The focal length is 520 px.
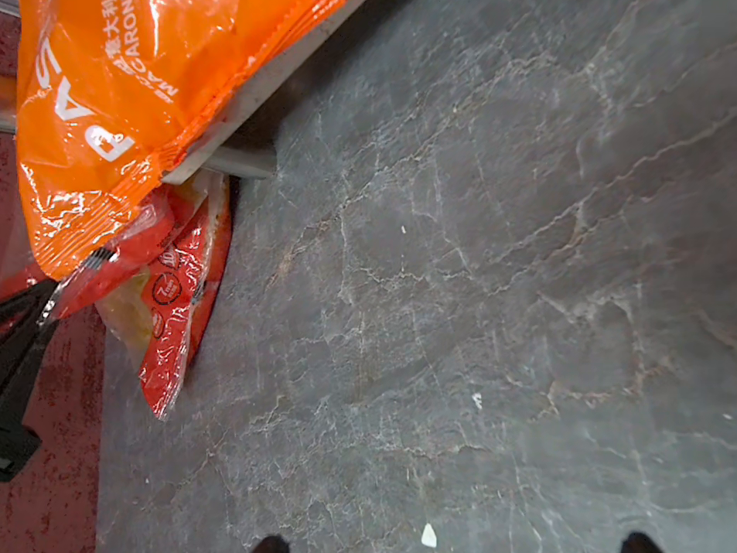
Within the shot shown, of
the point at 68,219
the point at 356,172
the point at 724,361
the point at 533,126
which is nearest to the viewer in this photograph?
the point at 724,361

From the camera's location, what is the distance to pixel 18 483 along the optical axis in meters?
0.618

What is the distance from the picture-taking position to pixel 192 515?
40.2 cm

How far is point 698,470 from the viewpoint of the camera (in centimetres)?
13.2

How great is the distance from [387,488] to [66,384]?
1.788ft

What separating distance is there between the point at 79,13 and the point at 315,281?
150 millimetres

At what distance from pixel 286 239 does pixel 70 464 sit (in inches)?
18.97

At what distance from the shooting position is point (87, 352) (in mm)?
672

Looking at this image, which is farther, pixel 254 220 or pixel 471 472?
pixel 254 220

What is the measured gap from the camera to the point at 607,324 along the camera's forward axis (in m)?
0.156

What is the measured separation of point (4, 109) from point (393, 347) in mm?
203

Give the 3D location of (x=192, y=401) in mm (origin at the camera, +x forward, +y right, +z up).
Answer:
(418, -128, -87)

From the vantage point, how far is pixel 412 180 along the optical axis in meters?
0.234

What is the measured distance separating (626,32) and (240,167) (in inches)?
9.20

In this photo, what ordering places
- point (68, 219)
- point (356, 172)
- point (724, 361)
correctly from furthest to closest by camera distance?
point (356, 172)
point (68, 219)
point (724, 361)

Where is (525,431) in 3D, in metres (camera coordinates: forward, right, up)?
(0.178, 0.056, -0.051)

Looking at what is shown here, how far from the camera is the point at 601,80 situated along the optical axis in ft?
0.532

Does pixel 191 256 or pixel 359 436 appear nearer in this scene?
pixel 359 436

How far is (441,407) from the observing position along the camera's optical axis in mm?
211

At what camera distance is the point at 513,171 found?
18.9 cm

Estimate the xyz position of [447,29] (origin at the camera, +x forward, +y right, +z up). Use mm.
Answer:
(222, 35, 100)

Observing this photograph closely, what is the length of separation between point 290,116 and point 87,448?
0.508m

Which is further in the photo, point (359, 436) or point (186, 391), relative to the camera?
point (186, 391)
